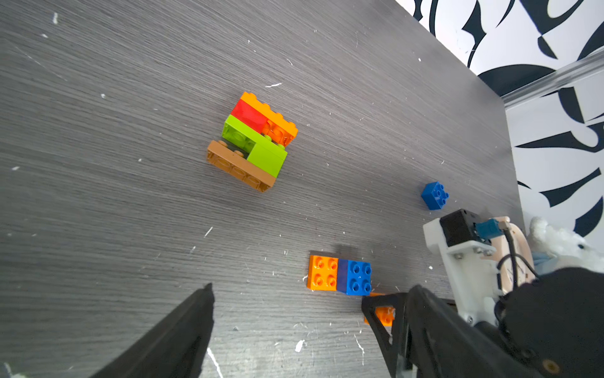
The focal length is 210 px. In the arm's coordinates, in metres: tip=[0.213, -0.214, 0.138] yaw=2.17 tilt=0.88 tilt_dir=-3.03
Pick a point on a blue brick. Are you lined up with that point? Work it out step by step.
Blue brick: at (353, 271)
Going straight down, the gripper lands at: (241, 274)
Error right in the image ≈ 0.108 m
Error up in the image ≈ 0.000 m
Image right, in the arm's axes = (cos(yaw), sin(yaw)) = (cos(2.17), sin(2.17)) = (-0.564, 0.826)
Image up, in the arm's axes = (-sin(yaw), cos(yaw)) = (-0.826, -0.564)
Move = error right × image right + error up × image up = 0.108 × (-0.564, 0.826) + 0.000 × (-0.826, -0.564) = (-0.061, 0.089) m
Target = tip + move = (0.213, -0.214) + (-0.061, 0.089) = (0.152, -0.125) m
Distance to move = √((-0.061)² + 0.089²) = 0.108 m
Lined up (within 0.02 m)? 0.108 ≥ 0.02, so no
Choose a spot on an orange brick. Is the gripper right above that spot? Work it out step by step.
Orange brick: at (321, 280)
Going straight down, the gripper lands at: (241, 274)
Error right in the image ≈ 0.081 m
Error up in the image ≈ -0.008 m
Image right, in the arm's axes = (cos(yaw), sin(yaw)) = (cos(2.17), sin(2.17)) = (-0.564, 0.826)
Image up, in the arm's axes = (-sin(yaw), cos(yaw)) = (-0.826, -0.564)
Move = error right × image right + error up × image up = 0.081 × (-0.564, 0.826) + (-0.008) × (-0.826, -0.564) = (-0.039, 0.071) m
Target = tip + move = (0.213, -0.214) + (-0.039, 0.071) = (0.174, -0.143) m
Distance to move = √((-0.039)² + 0.071²) = 0.081 m
Lined up (within 0.02 m)? 0.081 ≥ 0.02, so no
